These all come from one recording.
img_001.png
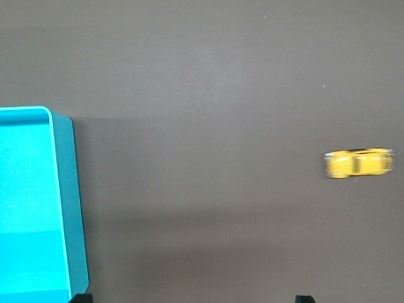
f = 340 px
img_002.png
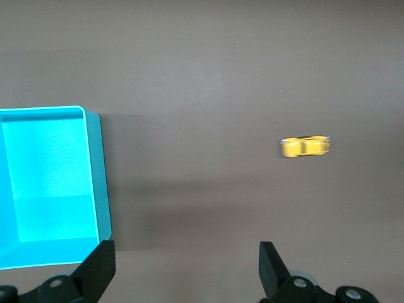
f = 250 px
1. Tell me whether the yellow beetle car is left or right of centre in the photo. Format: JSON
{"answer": "right"}
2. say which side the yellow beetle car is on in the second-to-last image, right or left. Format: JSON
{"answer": "right"}
